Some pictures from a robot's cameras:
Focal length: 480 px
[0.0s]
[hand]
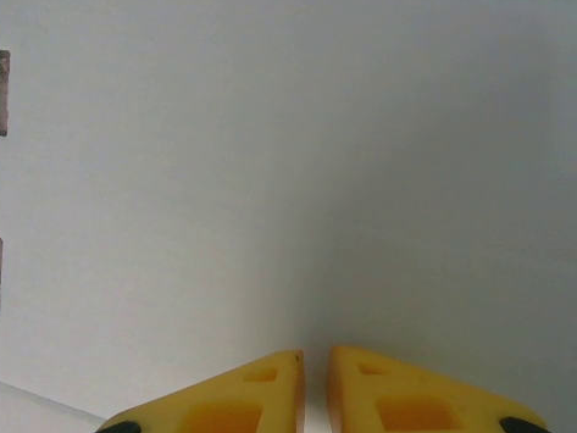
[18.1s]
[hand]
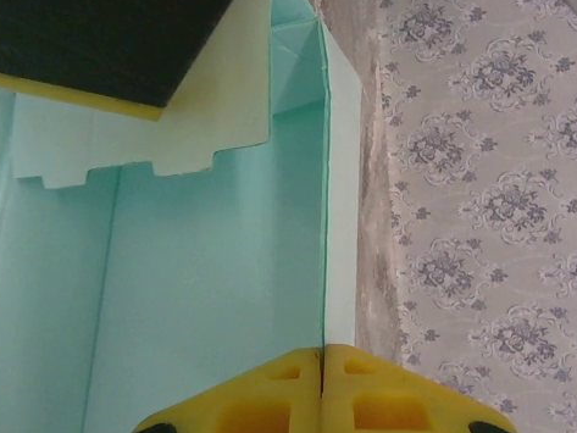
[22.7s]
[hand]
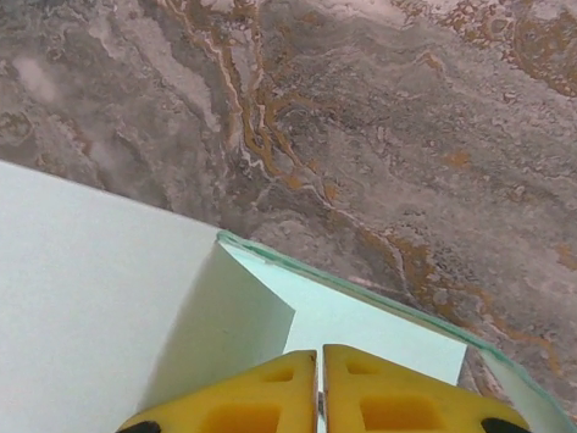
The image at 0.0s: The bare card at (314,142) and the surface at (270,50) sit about 20 millimeters from each other.
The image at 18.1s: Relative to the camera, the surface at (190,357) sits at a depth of 158 millimeters.
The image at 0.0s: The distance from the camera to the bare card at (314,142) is 92 millimeters.
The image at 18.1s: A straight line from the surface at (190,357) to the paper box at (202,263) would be 30 millimeters long.
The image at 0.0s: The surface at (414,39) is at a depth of 84 millimeters.
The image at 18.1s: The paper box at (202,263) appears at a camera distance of 160 millimeters.
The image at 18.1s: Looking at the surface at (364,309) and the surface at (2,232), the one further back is the surface at (364,309).
